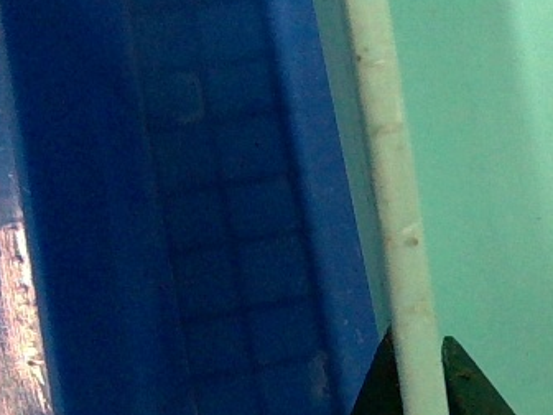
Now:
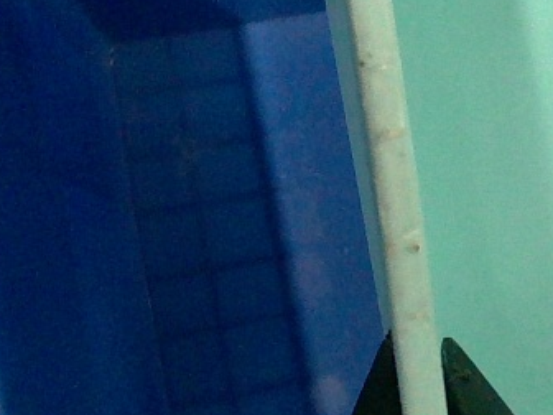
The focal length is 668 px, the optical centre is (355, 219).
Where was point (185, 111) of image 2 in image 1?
[198, 30]
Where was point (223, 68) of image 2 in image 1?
out of view
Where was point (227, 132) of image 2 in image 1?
[242, 52]
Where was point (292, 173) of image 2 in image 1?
[306, 95]
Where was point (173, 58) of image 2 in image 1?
out of view
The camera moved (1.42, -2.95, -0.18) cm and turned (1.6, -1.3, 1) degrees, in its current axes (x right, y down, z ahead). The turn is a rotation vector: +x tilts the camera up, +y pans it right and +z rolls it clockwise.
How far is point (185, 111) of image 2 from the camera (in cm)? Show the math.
In image 1: (198, 30)
Lens distortion: small
With the camera's turn undone = (198, 30) rotated by (-1.6, 1.3, -1) degrees = (212, 53)
Parallax in y = 53 - 111 = -58 px
Pixels from centre = 53 - 219 = -166 px
Depth = (focal length * move down - pixels from centre * move ahead) / parallax = (668 * (-2.95) - (-166) * (-0.18)) / (-58) = (-1970.6 - 29.88) / (-58) = -2000.48 / (-58) = 34.5 cm
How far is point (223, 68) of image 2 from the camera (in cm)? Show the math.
In image 1: out of view, so can't triangulate
Estimated depth ~ 34.6 cm
